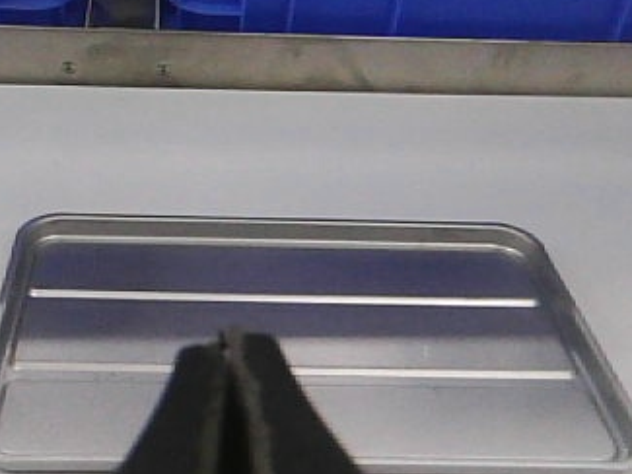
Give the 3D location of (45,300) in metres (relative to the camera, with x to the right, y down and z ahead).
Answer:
(-0.113, 0.027, 0.394)

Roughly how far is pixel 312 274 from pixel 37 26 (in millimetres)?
252

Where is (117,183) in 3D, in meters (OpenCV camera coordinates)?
(-0.101, -0.027, 0.480)

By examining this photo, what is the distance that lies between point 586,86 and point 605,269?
7.40 inches

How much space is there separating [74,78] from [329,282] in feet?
0.781

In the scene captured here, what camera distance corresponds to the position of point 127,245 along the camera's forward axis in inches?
17.05

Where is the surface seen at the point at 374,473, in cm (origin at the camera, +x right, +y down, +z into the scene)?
(1.9, 8.0, 34.1)

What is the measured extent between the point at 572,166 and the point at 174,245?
23.4 cm

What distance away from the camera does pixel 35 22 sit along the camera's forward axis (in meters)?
0.554

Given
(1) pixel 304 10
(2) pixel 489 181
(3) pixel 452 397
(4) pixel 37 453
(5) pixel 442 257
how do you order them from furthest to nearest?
(1) pixel 304 10 > (2) pixel 489 181 > (5) pixel 442 257 > (3) pixel 452 397 > (4) pixel 37 453

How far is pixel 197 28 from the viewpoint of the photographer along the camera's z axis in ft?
1.866

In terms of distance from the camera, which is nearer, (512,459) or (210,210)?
(512,459)

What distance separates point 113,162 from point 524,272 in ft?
0.694

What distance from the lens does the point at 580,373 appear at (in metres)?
0.396

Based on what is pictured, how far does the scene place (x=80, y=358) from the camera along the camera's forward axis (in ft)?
1.211

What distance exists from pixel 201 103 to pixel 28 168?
12.1 cm

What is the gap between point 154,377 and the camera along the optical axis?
0.365 m

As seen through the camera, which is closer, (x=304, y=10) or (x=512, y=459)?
(x=512, y=459)

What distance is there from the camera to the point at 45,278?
406 millimetres

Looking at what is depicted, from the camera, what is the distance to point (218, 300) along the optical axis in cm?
40.7

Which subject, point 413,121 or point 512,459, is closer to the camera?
point 512,459

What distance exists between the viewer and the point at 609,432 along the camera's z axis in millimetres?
372

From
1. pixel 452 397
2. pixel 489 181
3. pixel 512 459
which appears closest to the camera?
pixel 512 459
